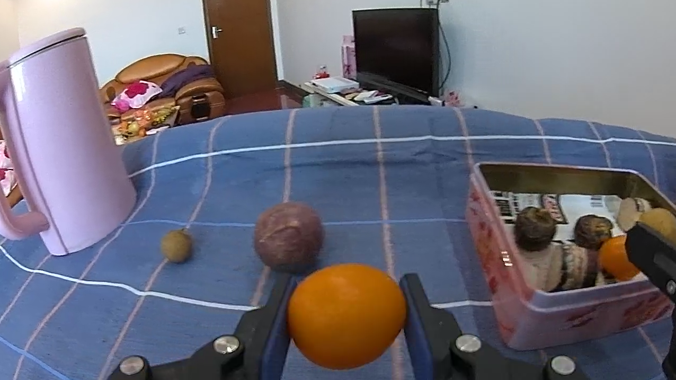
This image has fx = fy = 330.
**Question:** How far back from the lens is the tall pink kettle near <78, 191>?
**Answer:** around 24.1 centimetres

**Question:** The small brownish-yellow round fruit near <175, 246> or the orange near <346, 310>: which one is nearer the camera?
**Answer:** the orange

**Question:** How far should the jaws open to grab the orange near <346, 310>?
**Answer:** around 3.6 centimetres

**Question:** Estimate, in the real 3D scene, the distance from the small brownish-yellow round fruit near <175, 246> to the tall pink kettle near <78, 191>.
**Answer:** around 14.0 centimetres

